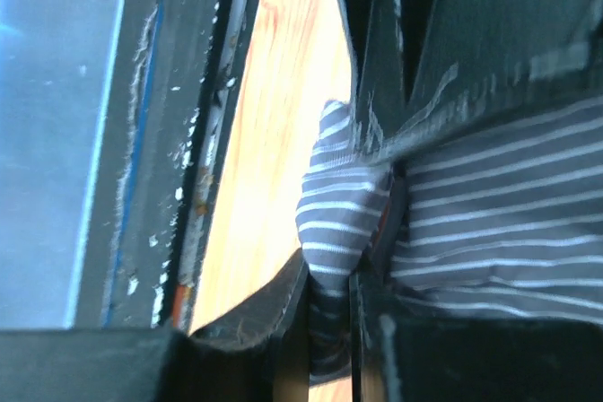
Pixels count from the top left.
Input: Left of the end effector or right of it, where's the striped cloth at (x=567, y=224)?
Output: Right
